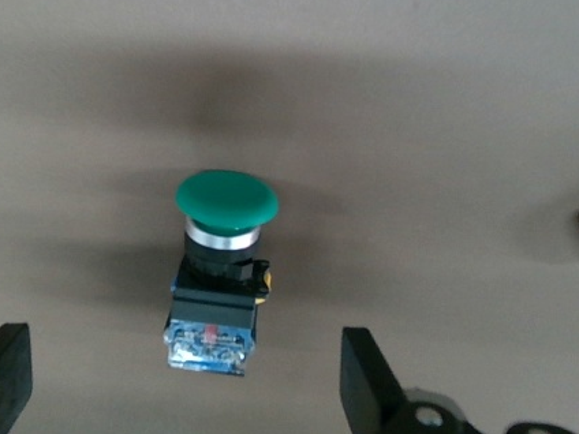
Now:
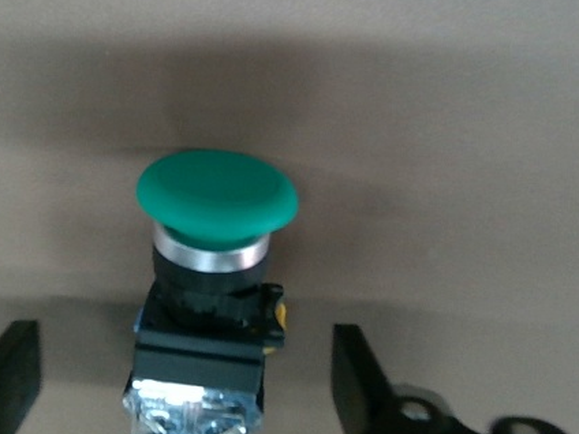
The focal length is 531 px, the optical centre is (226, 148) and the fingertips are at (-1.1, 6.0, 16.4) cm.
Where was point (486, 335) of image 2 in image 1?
[416, 286]
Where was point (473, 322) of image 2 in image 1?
[405, 278]
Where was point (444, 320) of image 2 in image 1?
[379, 275]
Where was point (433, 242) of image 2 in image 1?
[378, 225]
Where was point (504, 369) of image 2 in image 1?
[424, 309]
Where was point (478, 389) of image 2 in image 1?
[405, 324]
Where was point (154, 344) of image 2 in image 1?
[184, 296]
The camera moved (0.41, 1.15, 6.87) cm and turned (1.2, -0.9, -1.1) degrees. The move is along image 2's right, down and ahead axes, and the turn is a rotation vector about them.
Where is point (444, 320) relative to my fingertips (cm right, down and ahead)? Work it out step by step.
Same point in image 1: (379, 275)
Lens distortion: small
Without the rotation = (379, 275) rotated by (-1.2, 0.9, 1.1) degrees = (386, 290)
Parallax in x = 386 - 444 = -58 px
Pixels from centre = 386 - 226 = 160 px
Depth = (focal length * move right - pixels from centre * move ahead) / parallax = (531 * 0.41 - 160 * 6.87) / (-58) = (217.71 - 1099.2) / (-58) = -881.49 / (-58) = 15.2 cm
Right of the camera = (x - centre x) * depth / focal length = (444 - 226) * 15.2 / 531 = 6.2 cm
Down from the camera = (y - centre y) * depth / focal length = (320 - 148) * 15.2 / 531 = 4.9 cm
From the fingertips = (right, down, depth) - fingertips = (6.2, 4.9, 15.2) - (-1.1, 6.0, 16.4) = (7.3, -1.1, -1.2) cm
Would the fingertips close on that exact spot? no
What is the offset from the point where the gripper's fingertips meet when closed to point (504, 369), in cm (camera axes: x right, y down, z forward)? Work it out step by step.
Same point in image 1: (424, 309)
Lens distortion: small
Without the rotation = (424, 309) rotated by (-1.2, 0.9, 1.1) degrees = (432, 326)
Parallax in x = 432 - 504 = -72 px
Pixels from centre = 432 - 226 = 206 px
Depth = (focal length * move right - pixels from centre * move ahead) / parallax = (531 * 0.41 - 206 * 6.87) / (-72) = (217.71 - 1415.22) / (-72) = -1197.51 / (-72) = 16.6 cm
Right of the camera ≈ 8.8 cm
Down from the camera ≈ 7.1 cm
From the fingertips = (right, down, depth) - fingertips = (8.8, 7.1, 16.6) - (-1.1, 6.0, 16.4) = (9.9, 1.1, 0.2) cm
Would the fingertips close on that exact spot? no
